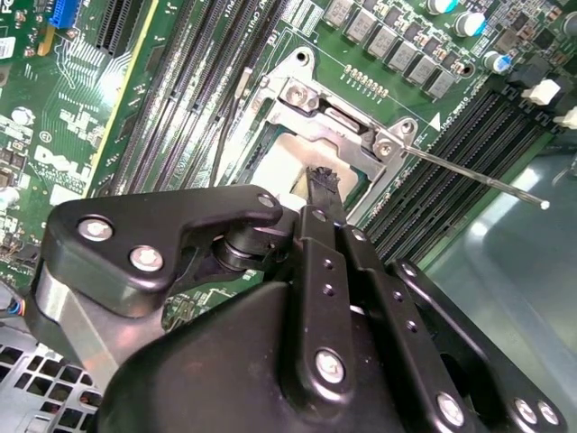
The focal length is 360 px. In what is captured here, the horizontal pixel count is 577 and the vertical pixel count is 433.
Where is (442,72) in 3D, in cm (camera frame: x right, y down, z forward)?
(6.2, -5.7, 14.3)

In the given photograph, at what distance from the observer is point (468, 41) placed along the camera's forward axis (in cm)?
14.3

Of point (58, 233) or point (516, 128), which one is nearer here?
point (58, 233)

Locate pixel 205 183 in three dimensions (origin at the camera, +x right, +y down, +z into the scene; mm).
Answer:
(-39, -15, 170)

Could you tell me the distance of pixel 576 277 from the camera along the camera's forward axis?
0.13 m

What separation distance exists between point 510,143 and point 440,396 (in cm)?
13.8

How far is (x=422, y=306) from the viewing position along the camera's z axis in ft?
0.36

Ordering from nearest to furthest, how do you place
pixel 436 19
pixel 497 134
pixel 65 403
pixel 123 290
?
pixel 123 290 → pixel 436 19 → pixel 497 134 → pixel 65 403

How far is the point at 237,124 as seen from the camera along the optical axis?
0.16 m

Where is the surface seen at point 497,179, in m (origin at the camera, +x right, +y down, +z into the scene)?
(0.100, -0.017, 0.169)

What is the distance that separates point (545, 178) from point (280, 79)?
0.13 meters

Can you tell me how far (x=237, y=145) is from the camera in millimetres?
161

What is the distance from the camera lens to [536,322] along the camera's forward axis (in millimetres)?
138

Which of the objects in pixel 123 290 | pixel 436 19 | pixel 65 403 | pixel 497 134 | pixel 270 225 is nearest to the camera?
pixel 123 290

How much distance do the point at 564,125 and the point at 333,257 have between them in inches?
4.90

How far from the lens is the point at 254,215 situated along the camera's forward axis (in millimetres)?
105

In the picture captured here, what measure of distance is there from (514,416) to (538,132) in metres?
0.13

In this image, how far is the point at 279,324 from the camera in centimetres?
7.6

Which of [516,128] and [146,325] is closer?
[146,325]

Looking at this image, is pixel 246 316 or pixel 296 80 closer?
pixel 246 316

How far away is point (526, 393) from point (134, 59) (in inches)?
5.71

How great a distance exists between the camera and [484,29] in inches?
5.55

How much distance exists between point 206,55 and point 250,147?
0.04 metres
